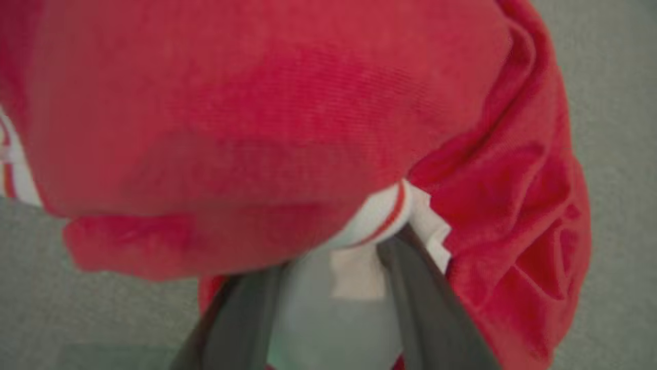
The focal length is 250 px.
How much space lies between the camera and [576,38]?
0.15m

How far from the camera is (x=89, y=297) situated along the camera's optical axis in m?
0.09

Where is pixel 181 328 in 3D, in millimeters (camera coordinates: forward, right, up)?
(90, -54, -56)

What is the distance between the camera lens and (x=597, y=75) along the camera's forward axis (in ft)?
0.47

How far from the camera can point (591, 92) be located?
5.46 inches

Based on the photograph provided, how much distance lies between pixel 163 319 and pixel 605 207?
214 millimetres

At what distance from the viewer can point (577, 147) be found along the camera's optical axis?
12.8 cm

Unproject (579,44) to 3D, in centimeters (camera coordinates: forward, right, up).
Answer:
(14.5, 15.5, 8.1)

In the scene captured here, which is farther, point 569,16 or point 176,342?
point 569,16

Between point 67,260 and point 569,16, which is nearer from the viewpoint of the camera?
point 67,260

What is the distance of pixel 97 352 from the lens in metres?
0.09

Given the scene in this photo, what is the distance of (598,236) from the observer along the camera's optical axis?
121mm

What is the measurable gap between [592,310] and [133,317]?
0.20 meters

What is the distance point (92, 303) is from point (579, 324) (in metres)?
0.21

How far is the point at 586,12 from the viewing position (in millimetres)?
155

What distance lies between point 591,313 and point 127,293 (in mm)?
206

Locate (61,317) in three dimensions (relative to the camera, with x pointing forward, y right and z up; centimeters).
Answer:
(8.6, -9.8, -5.2)

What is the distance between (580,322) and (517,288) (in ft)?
0.19

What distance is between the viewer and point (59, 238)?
90 mm

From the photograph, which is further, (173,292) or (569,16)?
(569,16)

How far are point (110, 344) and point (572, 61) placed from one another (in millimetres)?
264
